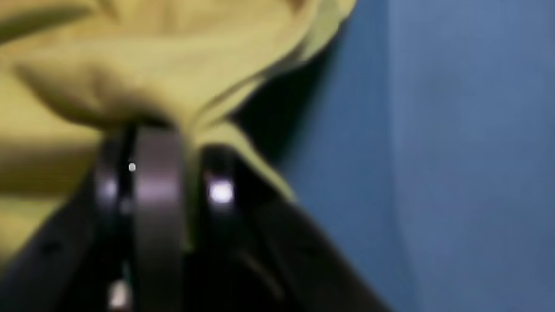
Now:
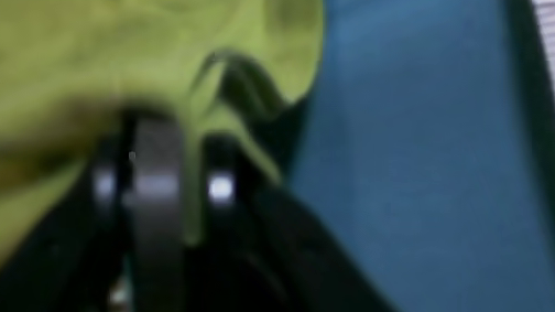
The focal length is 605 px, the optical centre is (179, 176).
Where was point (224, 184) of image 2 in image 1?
on the gripper
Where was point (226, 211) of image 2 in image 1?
on the gripper
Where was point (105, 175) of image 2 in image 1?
on the gripper
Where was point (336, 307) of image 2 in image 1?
on the gripper
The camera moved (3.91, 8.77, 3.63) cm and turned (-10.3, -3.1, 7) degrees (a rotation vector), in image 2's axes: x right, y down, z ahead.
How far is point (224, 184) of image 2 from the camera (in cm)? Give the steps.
Match in image 1: it moves with the camera, so can't triangulate
Depth ~ 9.3 cm
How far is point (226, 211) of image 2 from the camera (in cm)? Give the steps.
Match in image 1: it moves with the camera, so can't triangulate
Depth ~ 9.2 cm
